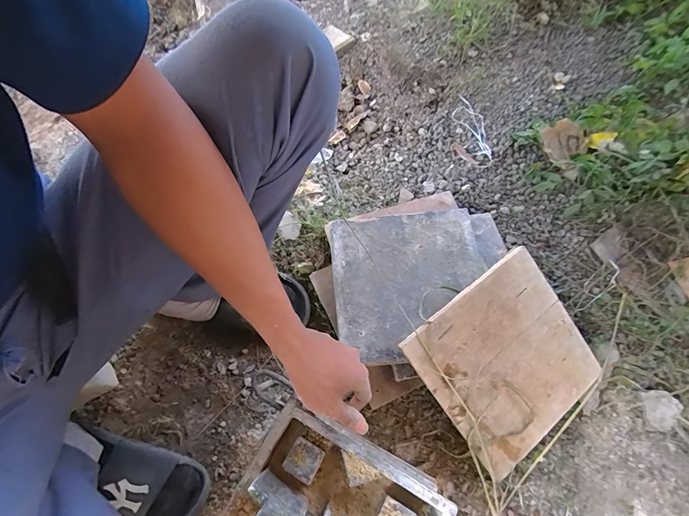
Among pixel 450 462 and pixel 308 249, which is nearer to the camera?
pixel 450 462

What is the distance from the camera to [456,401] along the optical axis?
47.5 centimetres

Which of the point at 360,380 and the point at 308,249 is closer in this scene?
the point at 360,380

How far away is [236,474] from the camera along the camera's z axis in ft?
1.690

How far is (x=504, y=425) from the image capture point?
492 millimetres

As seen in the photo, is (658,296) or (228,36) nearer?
(228,36)

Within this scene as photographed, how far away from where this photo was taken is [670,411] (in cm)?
50.5

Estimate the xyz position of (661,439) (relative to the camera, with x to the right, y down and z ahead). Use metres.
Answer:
(0.476, 0.273, 0.508)

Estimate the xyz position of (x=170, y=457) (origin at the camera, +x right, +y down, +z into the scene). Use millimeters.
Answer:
(-259, 296, 502)

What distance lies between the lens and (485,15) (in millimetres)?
759

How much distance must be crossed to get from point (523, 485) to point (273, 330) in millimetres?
452

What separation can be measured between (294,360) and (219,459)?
12.46 inches

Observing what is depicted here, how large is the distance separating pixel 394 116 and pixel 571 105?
14.70 inches

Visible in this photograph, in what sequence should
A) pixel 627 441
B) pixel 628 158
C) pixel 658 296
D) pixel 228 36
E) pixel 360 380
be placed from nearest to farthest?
1. pixel 228 36
2. pixel 360 380
3. pixel 627 441
4. pixel 658 296
5. pixel 628 158

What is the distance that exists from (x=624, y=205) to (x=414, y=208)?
0.391 m

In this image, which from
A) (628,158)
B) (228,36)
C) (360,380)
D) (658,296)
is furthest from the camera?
(628,158)

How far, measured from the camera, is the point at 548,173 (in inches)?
26.37

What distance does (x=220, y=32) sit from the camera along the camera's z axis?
280mm

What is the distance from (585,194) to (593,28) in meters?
0.463

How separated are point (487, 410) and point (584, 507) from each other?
192mm

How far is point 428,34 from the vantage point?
0.806m

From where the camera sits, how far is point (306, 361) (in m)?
0.337

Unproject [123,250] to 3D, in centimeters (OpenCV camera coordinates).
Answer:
(-22.6, -0.8, 34.6)
